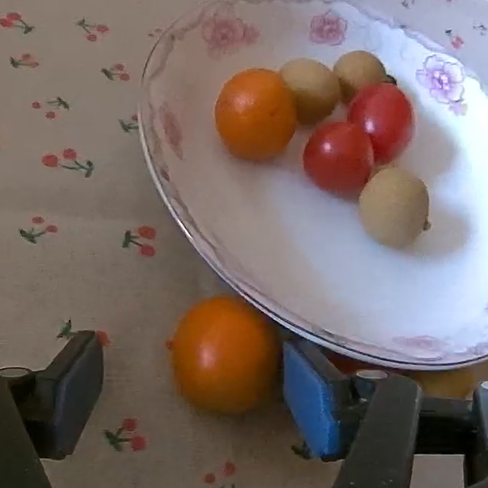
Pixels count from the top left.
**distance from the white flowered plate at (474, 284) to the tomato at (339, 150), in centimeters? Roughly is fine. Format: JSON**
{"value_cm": 8}

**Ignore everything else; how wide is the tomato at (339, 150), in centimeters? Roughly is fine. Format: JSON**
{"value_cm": 3}

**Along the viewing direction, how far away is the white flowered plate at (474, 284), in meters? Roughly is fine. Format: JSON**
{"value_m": 0.21}

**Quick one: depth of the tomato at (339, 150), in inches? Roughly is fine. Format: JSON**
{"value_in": 8}

